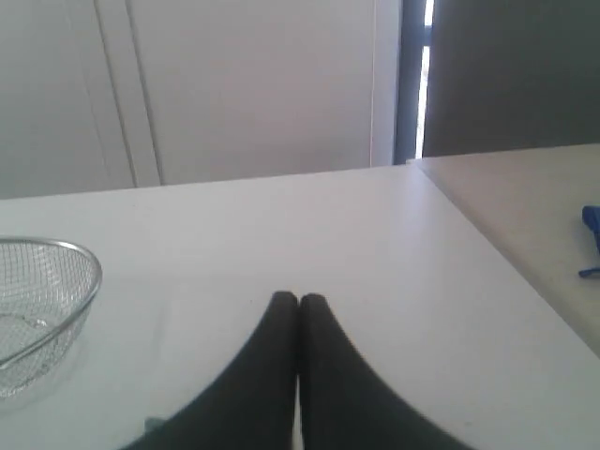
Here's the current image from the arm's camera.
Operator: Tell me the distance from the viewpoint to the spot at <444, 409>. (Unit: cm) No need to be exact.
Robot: 32 cm.
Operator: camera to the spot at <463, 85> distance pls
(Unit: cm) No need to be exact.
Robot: 100 cm.
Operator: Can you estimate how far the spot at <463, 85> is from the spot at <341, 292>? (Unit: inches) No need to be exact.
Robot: 29 in.
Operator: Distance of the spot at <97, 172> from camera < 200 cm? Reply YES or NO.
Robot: YES.
